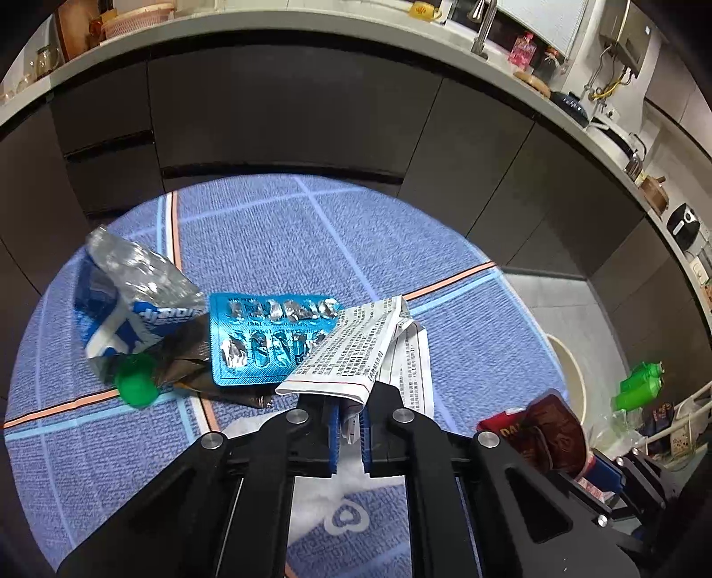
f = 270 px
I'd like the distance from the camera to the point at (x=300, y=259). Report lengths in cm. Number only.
23.3
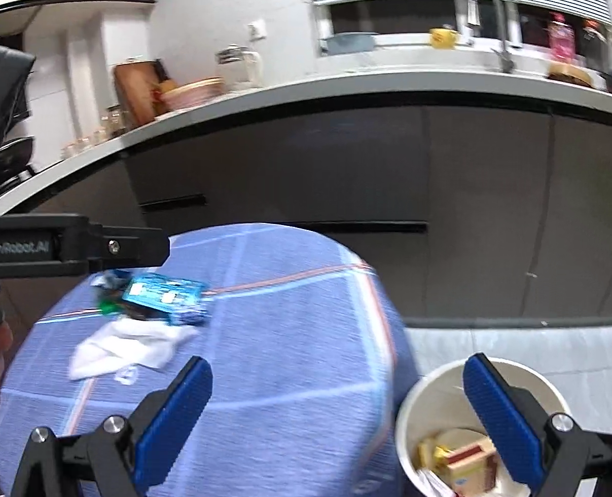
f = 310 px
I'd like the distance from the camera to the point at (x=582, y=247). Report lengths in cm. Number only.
64.9
